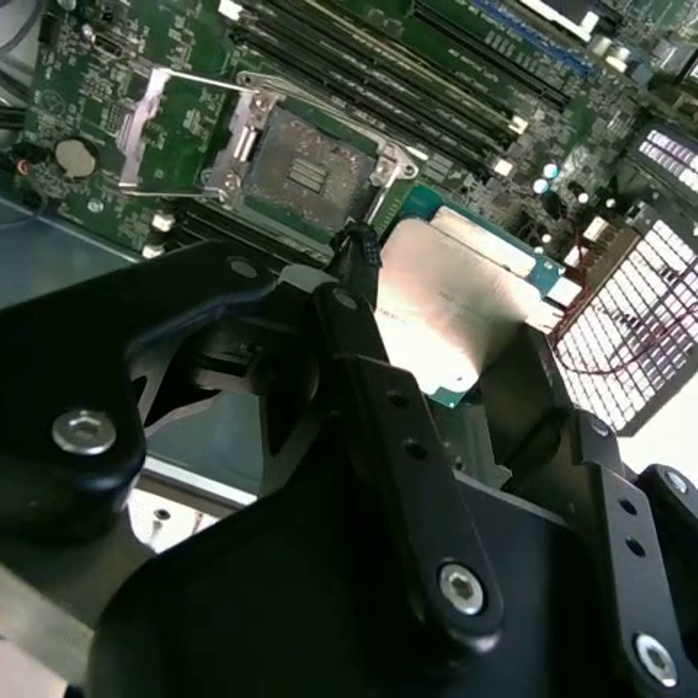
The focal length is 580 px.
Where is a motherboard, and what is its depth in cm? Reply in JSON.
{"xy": [287, 119], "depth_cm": 29.6}
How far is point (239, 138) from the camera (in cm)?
29.7
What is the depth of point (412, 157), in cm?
30.9
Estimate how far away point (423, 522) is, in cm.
7.0
